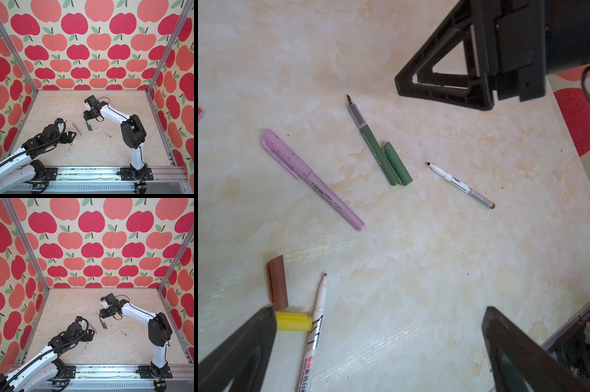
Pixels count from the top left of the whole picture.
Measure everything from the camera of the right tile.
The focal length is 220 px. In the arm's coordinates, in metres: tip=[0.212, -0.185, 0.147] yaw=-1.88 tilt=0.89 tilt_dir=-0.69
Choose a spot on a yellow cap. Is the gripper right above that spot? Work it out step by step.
Yellow cap: at (292, 320)
Where the gripper would land: (317, 294)
Gap right in the image ~ -0.020 m
Gap up in the image ~ -0.018 m
Image right, in the arm's axes = (cos(yaw), sin(yaw)) = (cos(-1.88), sin(-1.88)) = (-0.304, -0.953)
Image up, in the arm's axes = (-sin(yaw), cos(yaw)) = (0.953, -0.304)
Move = gap right * image right + gap up * image up = -0.020 * (-0.304, -0.953) + (-0.018) * (0.953, -0.304) = (-0.011, 0.025) m
Target = tip + move = (0.212, -0.185) + (-0.011, 0.025) = (0.201, -0.160) m
Length of the move = sqrt((-0.011)**2 + 0.025**2) = 0.027 m
Lined up (within 0.02 m)? 0.027 >= 0.02, so no
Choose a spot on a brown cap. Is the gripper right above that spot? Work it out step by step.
Brown cap: at (277, 283)
Where the gripper would land: (317, 294)
Gap right in the image ~ -0.036 m
Gap up in the image ~ 0.010 m
Image right, in the arm's axes = (cos(yaw), sin(yaw)) = (cos(-1.88), sin(-1.88)) = (-0.304, -0.953)
Image up, in the arm's axes = (-sin(yaw), cos(yaw)) = (0.953, -0.304)
Move = gap right * image right + gap up * image up = -0.036 * (-0.304, -0.953) + 0.010 * (0.953, -0.304) = (0.020, 0.031) m
Target = tip + move = (0.212, -0.185) + (0.020, 0.031) = (0.232, -0.154) m
Length of the move = sqrt(0.020**2 + 0.031**2) = 0.037 m
Lined up (within 0.02 m)? 0.037 >= 0.02, so no
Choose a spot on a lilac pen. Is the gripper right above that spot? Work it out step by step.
Lilac pen: at (307, 176)
Where the gripper would land: (317, 294)
Gap right in the image ~ -0.020 m
Gap up in the image ~ 0.106 m
Image right, in the arm's axes = (cos(yaw), sin(yaw)) = (cos(-1.88), sin(-1.88)) = (-0.304, -0.953)
Image up, in the arm's axes = (-sin(yaw), cos(yaw)) = (0.953, -0.304)
Move = gap right * image right + gap up * image up = -0.020 * (-0.304, -0.953) + 0.106 * (0.953, -0.304) = (0.107, -0.013) m
Target = tip + move = (0.212, -0.185) + (0.107, -0.013) = (0.319, -0.198) m
Length of the move = sqrt(0.107**2 + (-0.013)**2) = 0.108 m
Lined up (within 0.02 m)? 0.108 >= 0.02, so no
